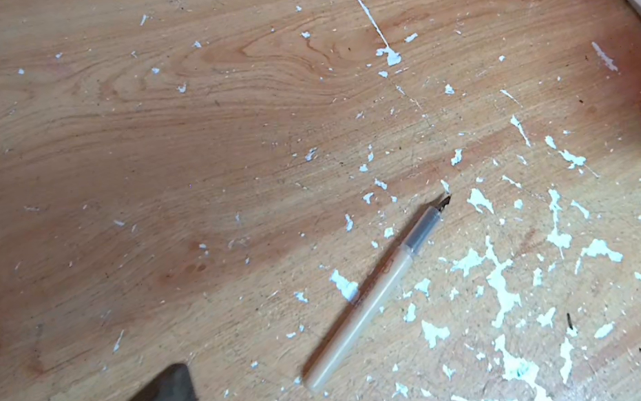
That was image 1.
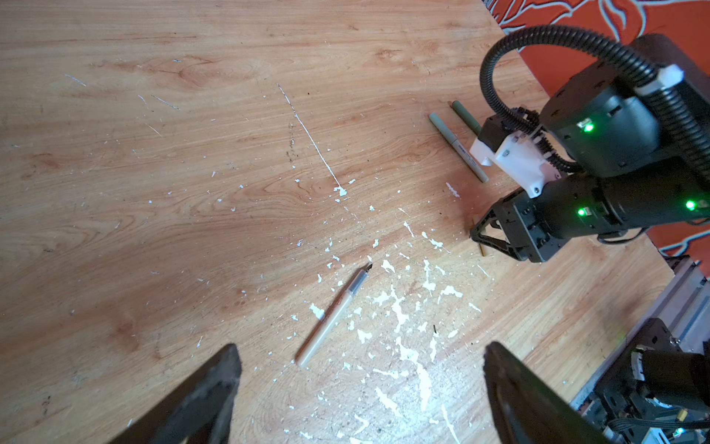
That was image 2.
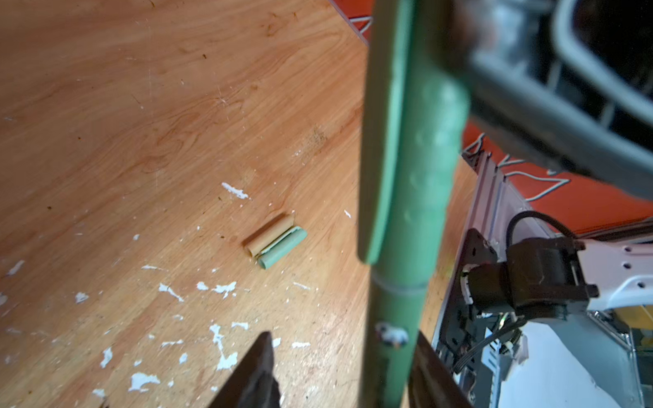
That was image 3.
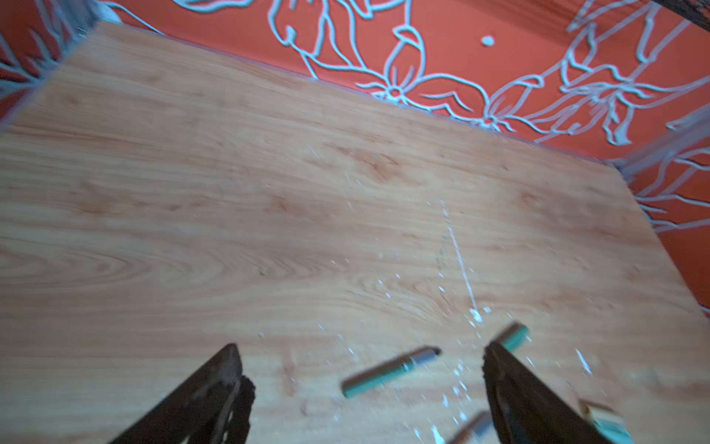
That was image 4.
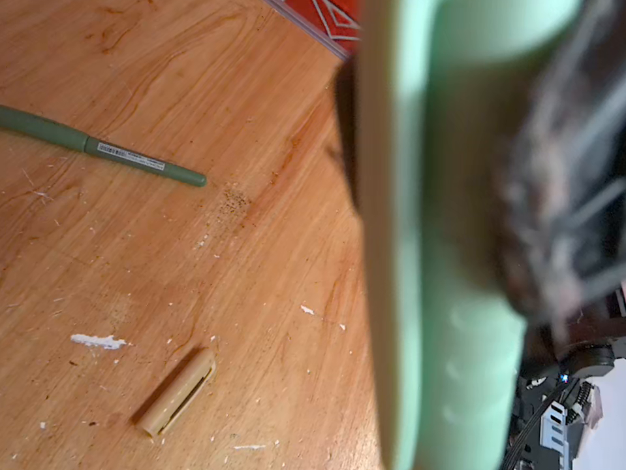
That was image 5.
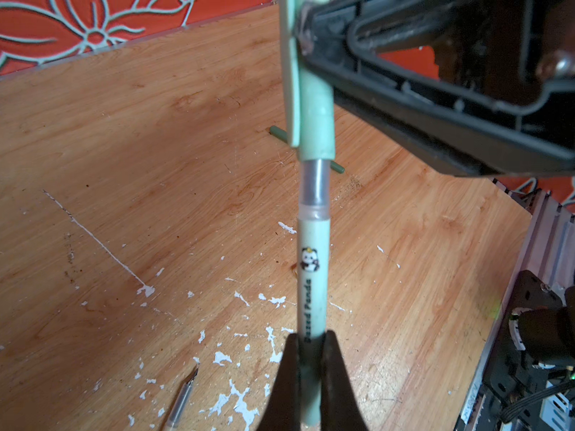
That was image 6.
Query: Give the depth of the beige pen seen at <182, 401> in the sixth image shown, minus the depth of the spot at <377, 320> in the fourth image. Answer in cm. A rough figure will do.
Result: -5
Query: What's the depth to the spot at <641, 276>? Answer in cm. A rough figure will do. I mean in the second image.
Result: 44
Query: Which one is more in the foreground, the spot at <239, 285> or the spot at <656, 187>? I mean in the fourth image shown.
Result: spot at <239, 285>
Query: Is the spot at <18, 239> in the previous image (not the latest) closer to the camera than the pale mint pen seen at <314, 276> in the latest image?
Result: No.
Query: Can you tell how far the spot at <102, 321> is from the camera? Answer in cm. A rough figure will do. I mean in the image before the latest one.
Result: 34
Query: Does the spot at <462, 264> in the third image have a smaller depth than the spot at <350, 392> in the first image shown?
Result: No.
